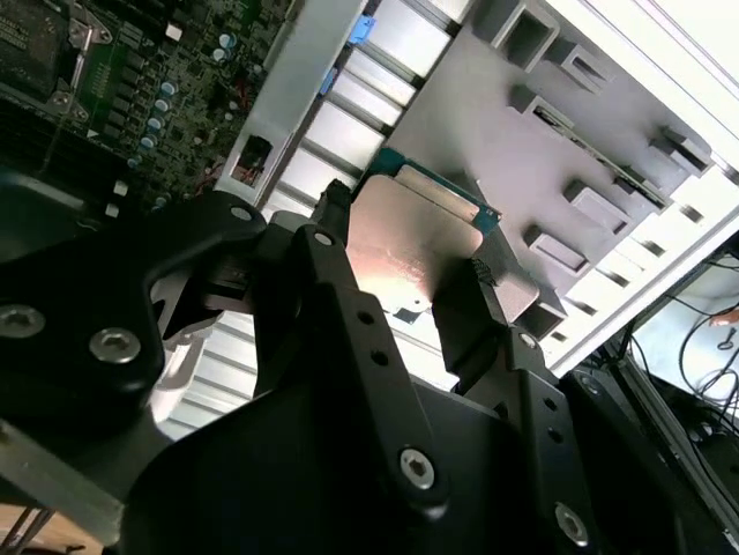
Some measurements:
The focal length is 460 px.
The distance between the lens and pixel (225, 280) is 0.106 metres.
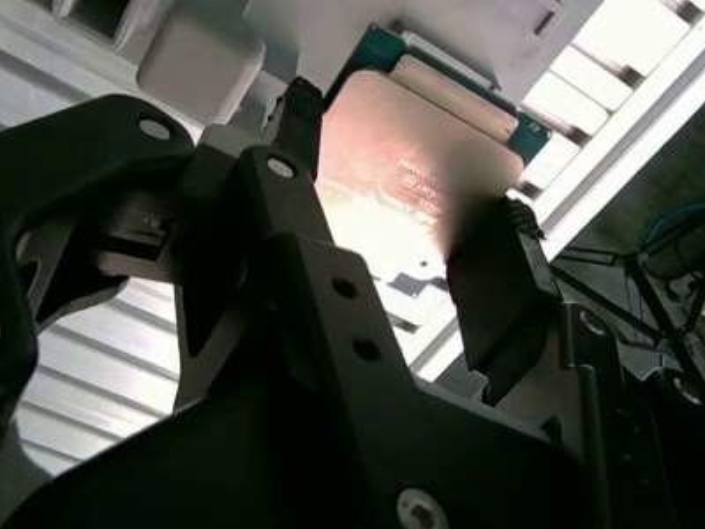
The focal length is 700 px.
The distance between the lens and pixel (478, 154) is 0.141 metres.
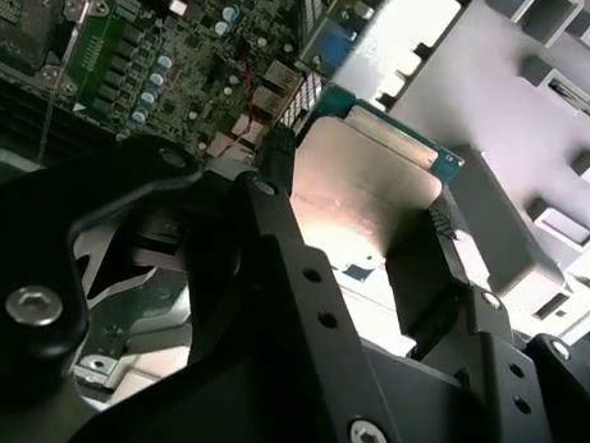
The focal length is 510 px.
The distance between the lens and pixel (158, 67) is 0.314 metres.
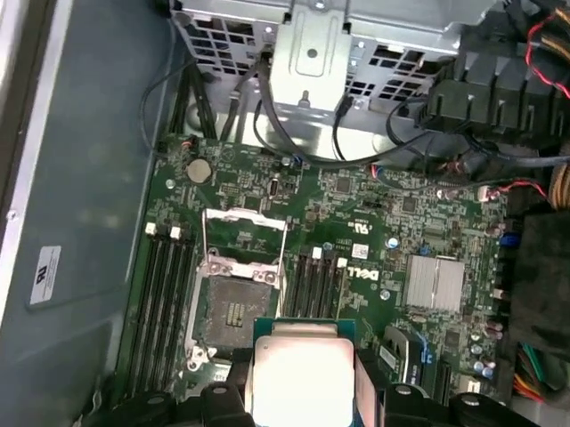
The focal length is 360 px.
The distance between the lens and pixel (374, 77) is 0.280 metres.
